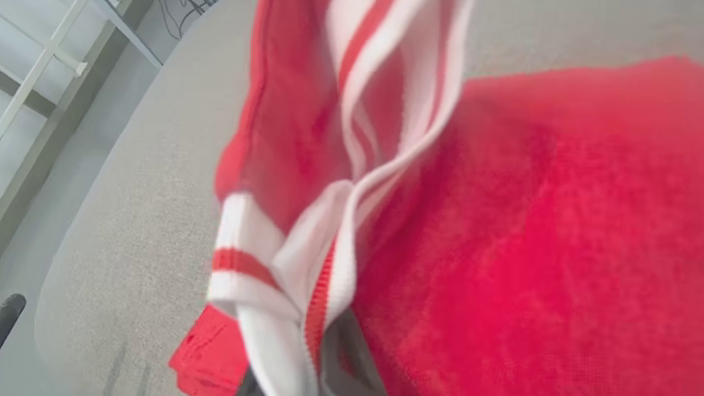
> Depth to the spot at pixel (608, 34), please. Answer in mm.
That's 213 mm.
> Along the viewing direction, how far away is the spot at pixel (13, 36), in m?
It's 1.464 m away.
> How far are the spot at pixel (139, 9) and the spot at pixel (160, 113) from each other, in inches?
I'd say 49.7 in.
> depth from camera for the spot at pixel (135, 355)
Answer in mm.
Roughly 314 mm.
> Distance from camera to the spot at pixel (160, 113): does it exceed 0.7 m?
No.
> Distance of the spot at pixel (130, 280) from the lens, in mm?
About 363 mm from the camera.
